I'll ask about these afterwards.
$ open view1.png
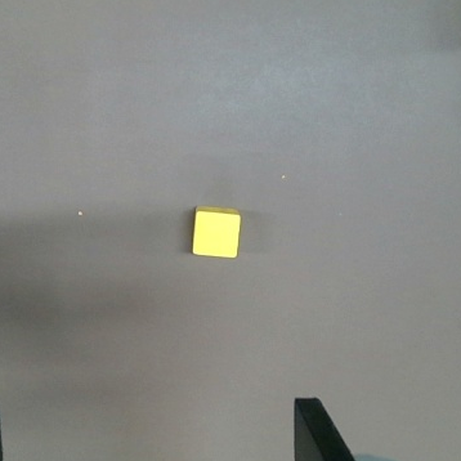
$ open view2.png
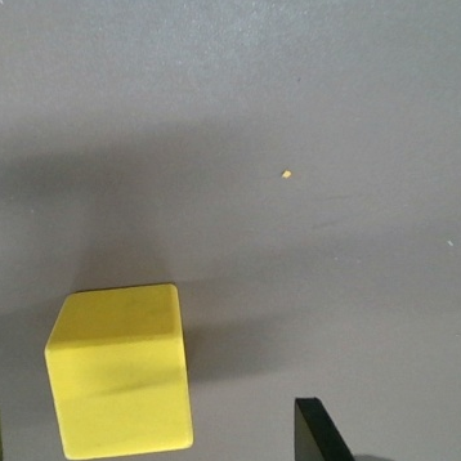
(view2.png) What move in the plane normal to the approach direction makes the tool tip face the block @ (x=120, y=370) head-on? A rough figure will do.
Left 1 cm, up 0 cm
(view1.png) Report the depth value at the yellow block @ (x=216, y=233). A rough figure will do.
56 cm
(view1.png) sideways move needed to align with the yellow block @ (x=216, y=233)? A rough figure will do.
Right 6 cm
